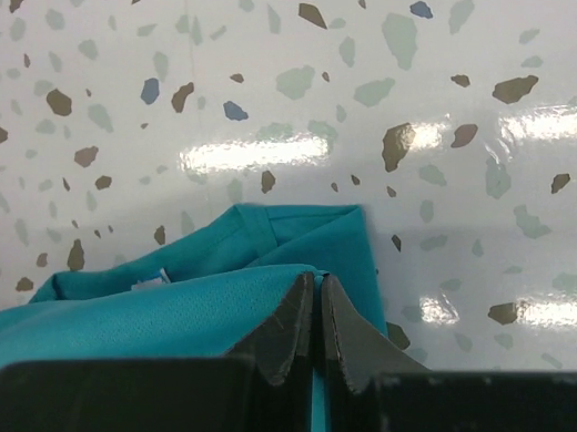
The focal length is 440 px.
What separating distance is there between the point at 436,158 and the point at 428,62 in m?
0.046

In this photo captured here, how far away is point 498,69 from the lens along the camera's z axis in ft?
0.636

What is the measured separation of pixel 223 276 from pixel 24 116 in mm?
222

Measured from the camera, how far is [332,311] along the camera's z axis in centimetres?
10.6

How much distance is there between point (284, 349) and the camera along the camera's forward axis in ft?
0.275

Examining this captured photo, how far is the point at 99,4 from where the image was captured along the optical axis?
26.9 cm

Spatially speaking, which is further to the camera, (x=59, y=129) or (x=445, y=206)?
(x=59, y=129)

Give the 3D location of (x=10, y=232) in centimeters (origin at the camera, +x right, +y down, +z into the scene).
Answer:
(-20.0, 1.2, 32.8)

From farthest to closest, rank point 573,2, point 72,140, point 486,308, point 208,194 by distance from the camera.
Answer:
1. point 72,140
2. point 208,194
3. point 486,308
4. point 573,2

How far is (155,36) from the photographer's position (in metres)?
0.258

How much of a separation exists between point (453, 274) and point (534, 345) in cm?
5.3

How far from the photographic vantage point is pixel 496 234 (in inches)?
8.04

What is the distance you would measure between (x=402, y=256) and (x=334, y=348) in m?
0.149

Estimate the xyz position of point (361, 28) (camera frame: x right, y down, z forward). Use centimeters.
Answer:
(3.6, -9.2, 21.4)

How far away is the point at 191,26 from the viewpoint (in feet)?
0.816

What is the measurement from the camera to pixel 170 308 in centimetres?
16.9

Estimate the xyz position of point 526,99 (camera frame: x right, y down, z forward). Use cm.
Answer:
(10.8, -5.3, 19.1)

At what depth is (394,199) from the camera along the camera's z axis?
0.221 m

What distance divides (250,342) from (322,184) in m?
0.154

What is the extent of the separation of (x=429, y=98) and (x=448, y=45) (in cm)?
2.5

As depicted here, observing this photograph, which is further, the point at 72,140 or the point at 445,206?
the point at 72,140

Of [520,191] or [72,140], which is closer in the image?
[520,191]

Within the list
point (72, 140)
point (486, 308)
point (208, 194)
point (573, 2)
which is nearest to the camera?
point (573, 2)
